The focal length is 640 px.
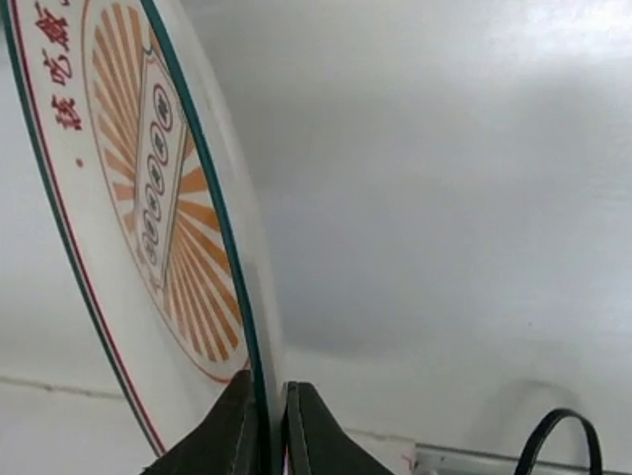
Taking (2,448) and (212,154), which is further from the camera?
(2,448)

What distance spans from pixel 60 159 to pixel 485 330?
24.3 cm

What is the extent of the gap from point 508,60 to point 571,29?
0.03 meters

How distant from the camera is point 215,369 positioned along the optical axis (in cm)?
18.0

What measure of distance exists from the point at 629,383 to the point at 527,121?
0.15 metres

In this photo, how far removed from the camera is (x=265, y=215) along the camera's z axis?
0.38 m

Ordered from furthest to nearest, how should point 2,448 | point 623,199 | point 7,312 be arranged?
point 2,448 > point 7,312 > point 623,199

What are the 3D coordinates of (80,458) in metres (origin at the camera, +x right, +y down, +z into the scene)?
(-0.191, 0.178, 0.490)

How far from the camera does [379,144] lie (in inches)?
13.87

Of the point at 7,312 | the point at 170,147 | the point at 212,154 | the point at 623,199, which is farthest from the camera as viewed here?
the point at 7,312

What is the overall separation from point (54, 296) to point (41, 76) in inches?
11.56

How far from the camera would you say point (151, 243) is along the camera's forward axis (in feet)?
0.63

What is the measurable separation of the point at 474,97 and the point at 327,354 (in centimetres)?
17.2

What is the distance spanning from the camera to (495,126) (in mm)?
330

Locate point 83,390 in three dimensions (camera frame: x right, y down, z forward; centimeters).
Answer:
(-18.1, 11.8, 47.5)

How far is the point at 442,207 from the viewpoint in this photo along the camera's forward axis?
1.146 ft

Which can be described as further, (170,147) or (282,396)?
(170,147)

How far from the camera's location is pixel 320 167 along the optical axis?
1.200 feet

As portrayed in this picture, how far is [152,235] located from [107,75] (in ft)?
0.15

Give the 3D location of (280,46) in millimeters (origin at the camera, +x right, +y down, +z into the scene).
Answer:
(-20, -104, 356)

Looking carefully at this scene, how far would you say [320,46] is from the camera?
0.35 meters

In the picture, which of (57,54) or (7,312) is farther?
(7,312)

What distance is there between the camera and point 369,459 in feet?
0.30
